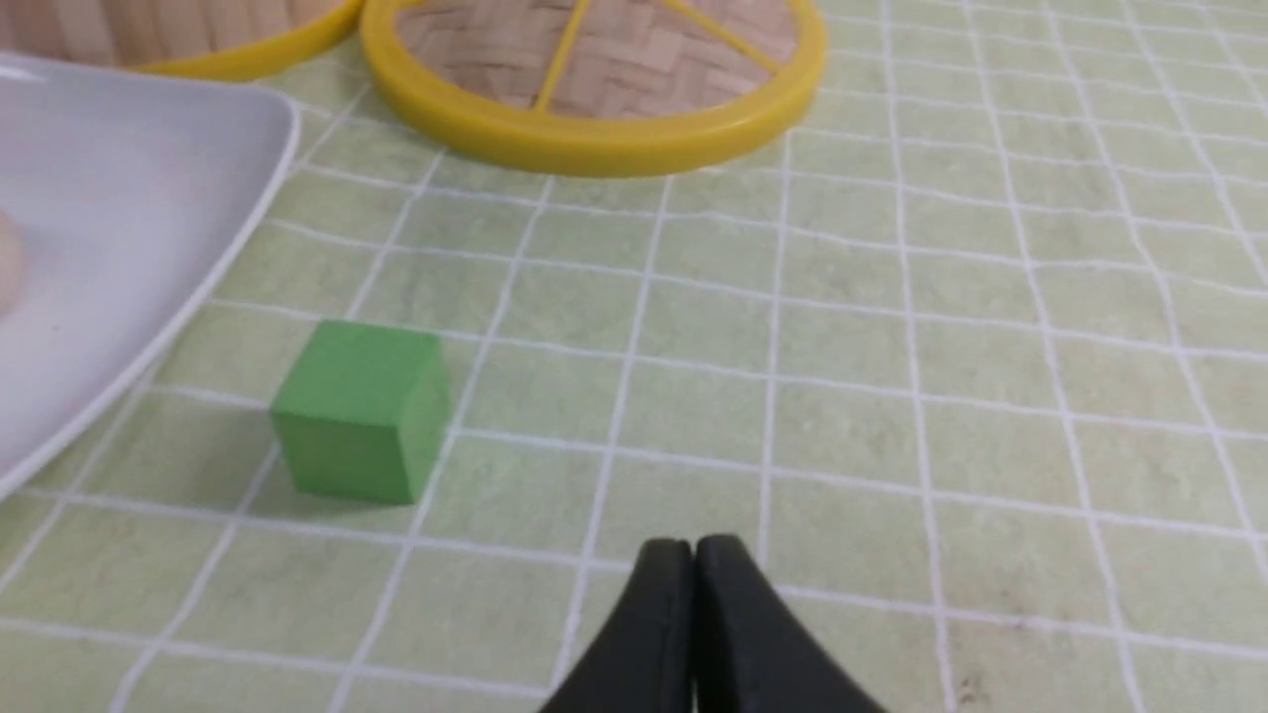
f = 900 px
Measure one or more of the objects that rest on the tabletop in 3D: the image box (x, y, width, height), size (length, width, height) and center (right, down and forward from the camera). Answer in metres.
- green cube: [270, 321, 180, 183], [0.037, 0.036, 0.035], [-0.074, 0.018, 0.257] m

